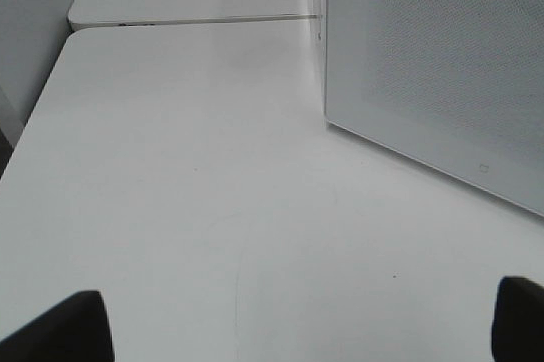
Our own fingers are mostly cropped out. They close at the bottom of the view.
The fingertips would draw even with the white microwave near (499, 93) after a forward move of 28.5cm.
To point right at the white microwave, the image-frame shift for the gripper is up.
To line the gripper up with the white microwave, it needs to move 15.4cm right.
